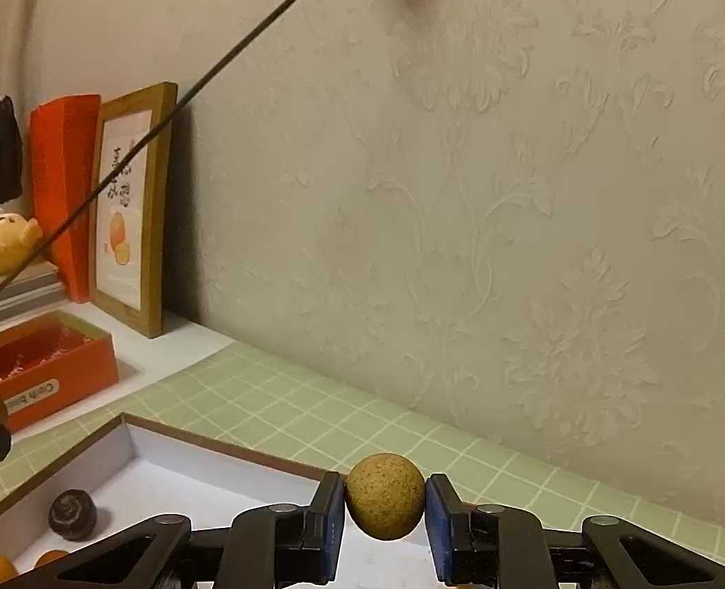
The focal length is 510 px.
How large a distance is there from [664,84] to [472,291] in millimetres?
243

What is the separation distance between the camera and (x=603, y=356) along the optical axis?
385 mm

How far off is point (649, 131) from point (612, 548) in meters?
0.342

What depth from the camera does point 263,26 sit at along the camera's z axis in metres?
0.376

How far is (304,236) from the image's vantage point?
1.875 feet

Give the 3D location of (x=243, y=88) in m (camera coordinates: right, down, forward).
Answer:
(-0.143, -0.251, 0.582)

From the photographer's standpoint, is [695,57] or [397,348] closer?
[695,57]

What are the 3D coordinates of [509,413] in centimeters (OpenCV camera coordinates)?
(13.5, 10.7, 45.3)

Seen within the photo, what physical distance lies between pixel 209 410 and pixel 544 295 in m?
0.334

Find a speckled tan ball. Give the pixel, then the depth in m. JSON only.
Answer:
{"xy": [384, 495], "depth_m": 0.127}

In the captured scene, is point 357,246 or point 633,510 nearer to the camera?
point 633,510

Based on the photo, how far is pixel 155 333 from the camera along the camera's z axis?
0.686m

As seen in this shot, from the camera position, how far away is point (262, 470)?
35.8cm

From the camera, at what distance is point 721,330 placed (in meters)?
0.315

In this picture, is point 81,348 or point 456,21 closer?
point 456,21

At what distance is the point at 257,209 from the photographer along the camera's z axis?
61.2cm

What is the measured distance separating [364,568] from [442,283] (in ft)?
0.862

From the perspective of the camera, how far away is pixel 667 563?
66 mm
